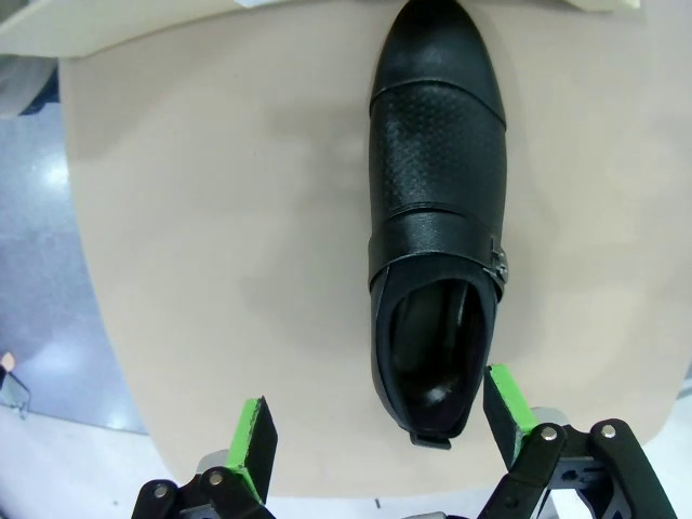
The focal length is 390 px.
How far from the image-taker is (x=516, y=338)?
305 millimetres

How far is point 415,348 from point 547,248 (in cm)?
13.5

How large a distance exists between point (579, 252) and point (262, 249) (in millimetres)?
246

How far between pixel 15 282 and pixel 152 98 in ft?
6.04

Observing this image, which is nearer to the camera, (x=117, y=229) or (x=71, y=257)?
(x=117, y=229)

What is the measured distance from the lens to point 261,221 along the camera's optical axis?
274mm

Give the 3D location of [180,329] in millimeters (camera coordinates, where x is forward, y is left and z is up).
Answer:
(308, 143, -52)

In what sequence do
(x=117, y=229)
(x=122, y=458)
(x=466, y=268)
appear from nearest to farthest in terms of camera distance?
(x=466, y=268) → (x=117, y=229) → (x=122, y=458)

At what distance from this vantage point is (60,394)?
1625mm

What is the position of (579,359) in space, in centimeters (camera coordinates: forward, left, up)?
(31.2, -21.1, -8.5)

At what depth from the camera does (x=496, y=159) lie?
21.5 centimetres

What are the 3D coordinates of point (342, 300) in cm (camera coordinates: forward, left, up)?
(29.4, 0.5, -2.5)

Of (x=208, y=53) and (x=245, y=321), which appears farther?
(x=245, y=321)

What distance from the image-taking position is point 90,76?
9.27 inches

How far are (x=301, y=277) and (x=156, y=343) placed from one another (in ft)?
0.49

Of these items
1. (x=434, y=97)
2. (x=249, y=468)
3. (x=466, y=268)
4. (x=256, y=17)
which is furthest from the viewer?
(x=256, y=17)

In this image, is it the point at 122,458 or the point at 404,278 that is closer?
the point at 404,278

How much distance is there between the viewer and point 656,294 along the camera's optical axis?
290mm

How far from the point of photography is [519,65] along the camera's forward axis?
0.756 feet

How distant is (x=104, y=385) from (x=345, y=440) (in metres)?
1.73

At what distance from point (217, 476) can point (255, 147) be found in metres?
0.22

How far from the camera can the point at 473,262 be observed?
182 mm

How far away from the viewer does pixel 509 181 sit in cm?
26.0
